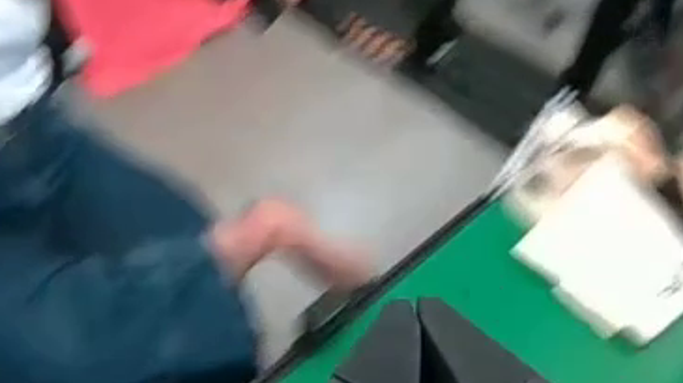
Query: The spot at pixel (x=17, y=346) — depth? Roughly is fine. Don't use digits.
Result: Six hundred eighty-seven millimetres.
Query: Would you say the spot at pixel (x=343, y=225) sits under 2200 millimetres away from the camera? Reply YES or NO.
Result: YES.
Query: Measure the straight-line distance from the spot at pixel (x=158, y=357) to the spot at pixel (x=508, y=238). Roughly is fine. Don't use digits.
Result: Four hundred thirty-four millimetres.
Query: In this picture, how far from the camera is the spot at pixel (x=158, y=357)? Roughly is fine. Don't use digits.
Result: Six hundred forty-seven millimetres.
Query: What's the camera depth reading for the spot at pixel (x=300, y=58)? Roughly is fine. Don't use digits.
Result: Two thousand two hundred sixty-five millimetres.
